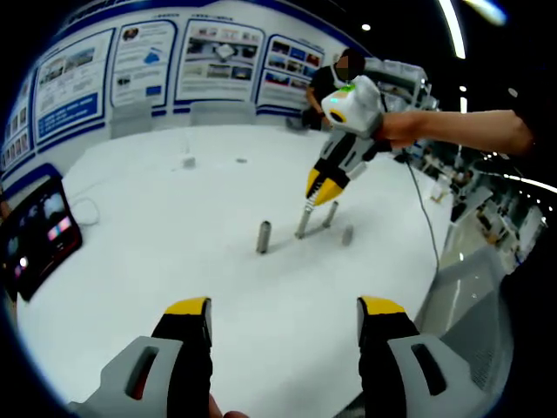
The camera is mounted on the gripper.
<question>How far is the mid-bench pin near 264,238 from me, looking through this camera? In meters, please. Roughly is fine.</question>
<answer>Approx. 0.26m.</answer>
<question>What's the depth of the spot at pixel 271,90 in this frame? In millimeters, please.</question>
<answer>Approx. 2017mm.</answer>
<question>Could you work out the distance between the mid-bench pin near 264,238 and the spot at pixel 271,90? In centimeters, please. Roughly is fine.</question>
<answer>Approx. 240cm.</answer>
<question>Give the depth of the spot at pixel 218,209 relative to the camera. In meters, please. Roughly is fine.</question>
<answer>Approx. 0.34m.</answer>
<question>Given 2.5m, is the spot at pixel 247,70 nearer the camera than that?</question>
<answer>Yep.</answer>
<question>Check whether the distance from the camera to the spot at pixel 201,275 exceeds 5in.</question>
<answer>Yep.</answer>
